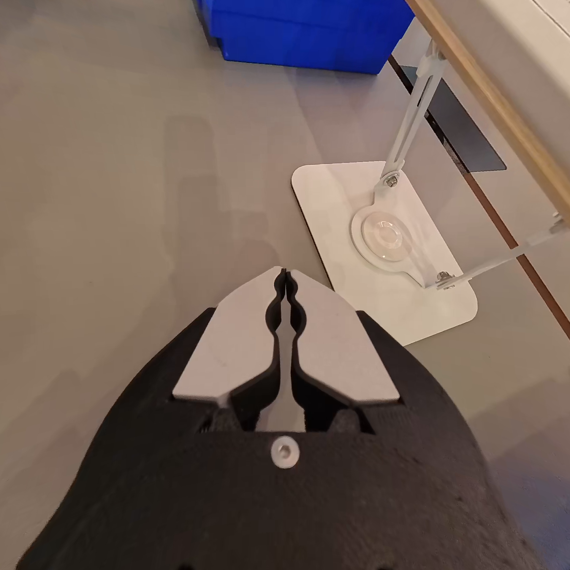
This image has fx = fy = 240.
### nearer the camera? the surface at x=94, y=349 or the surface at x=499, y=52
The surface at x=499, y=52, it seems.

### nearer the camera? the surface at x=481, y=72 or the surface at x=466, y=253
The surface at x=481, y=72, it seems.

### nearer the camera? the surface at x=429, y=224 or the surface at x=369, y=50
The surface at x=429, y=224, it seems.

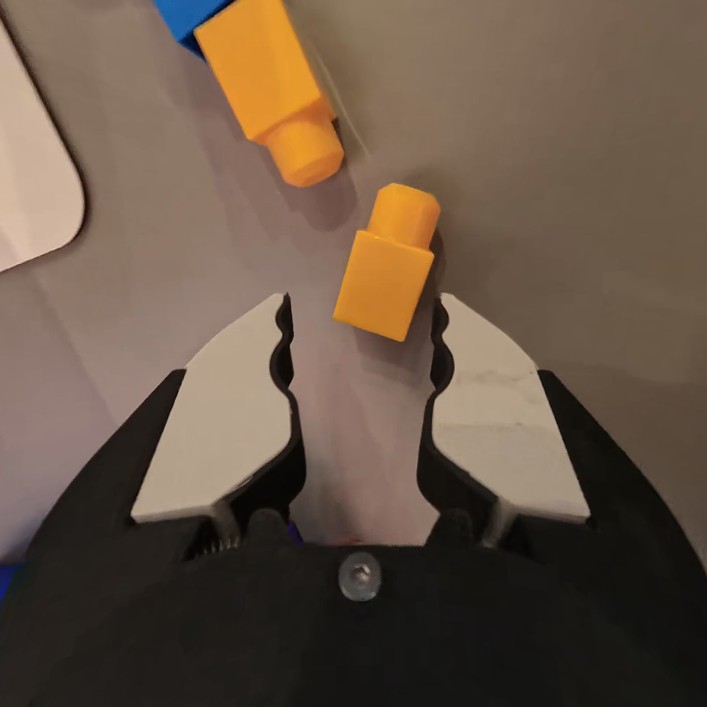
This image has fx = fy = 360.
### nearer the camera? the surface at x=468, y=434 or the surface at x=649, y=83
The surface at x=468, y=434, it seems.

### nearer the camera? the surface at x=85, y=282 or the surface at x=256, y=455
The surface at x=256, y=455, it seems.

### nearer the camera? the surface at x=267, y=446 or the surface at x=625, y=268
The surface at x=267, y=446, it seems.

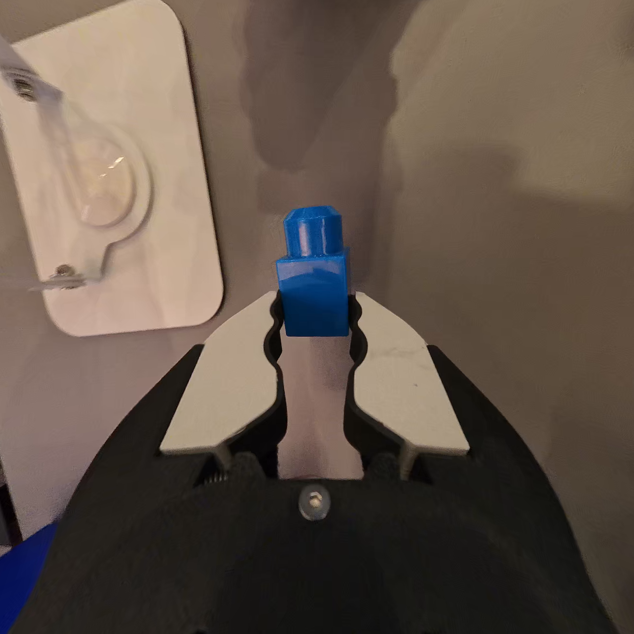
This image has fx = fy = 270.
### nearer the camera? the surface at x=329, y=345 or the surface at x=54, y=330
The surface at x=329, y=345, it seems.

### nearer the camera? the surface at x=472, y=446 or the surface at x=545, y=377
The surface at x=472, y=446, it seems.

### nearer the camera? the surface at x=25, y=177 or the surface at x=561, y=293
The surface at x=561, y=293, it seems.

